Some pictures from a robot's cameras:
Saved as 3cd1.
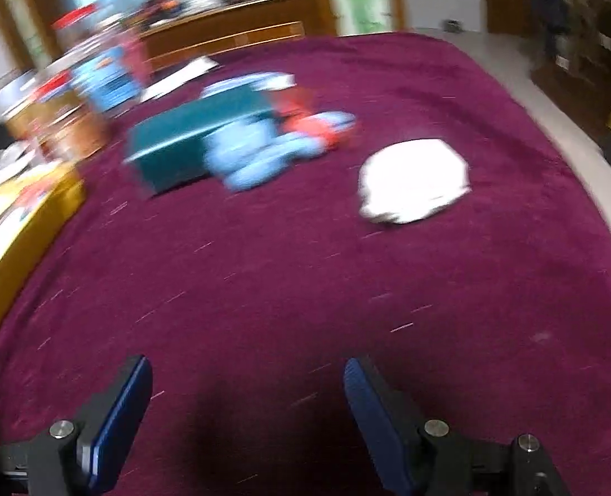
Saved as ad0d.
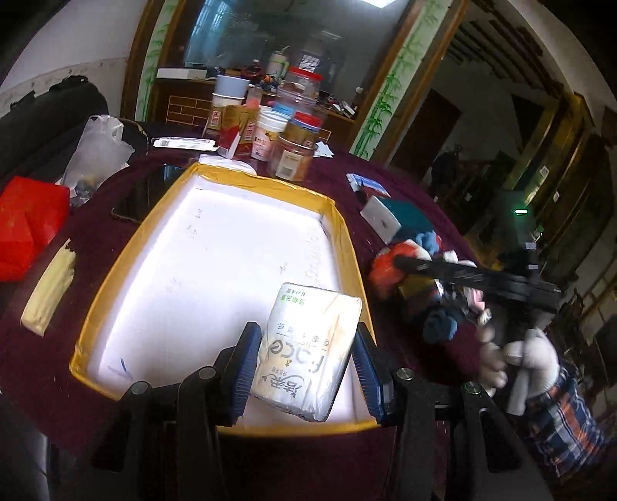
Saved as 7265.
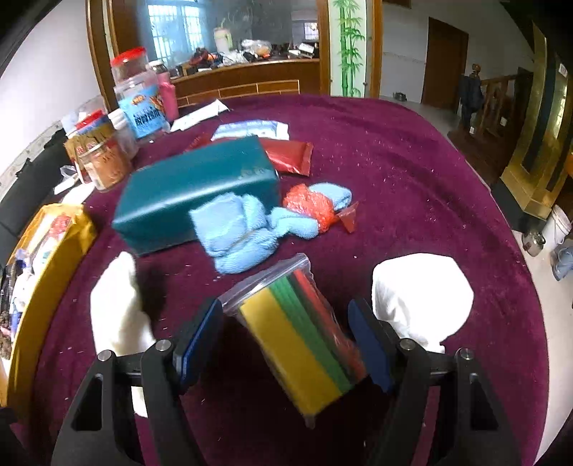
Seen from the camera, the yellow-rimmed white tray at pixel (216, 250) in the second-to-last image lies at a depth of 254mm.
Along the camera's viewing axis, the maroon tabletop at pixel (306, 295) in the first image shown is 205mm out.
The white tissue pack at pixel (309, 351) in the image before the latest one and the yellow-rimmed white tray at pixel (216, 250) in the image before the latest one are 192mm apart.
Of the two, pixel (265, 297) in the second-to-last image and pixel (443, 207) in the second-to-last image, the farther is pixel (443, 207) in the second-to-last image.
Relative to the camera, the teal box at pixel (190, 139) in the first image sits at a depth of 278mm.
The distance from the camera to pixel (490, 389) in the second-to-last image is 156mm.
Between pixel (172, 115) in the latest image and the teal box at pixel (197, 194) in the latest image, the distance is 441mm.
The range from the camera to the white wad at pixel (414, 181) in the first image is 218mm.
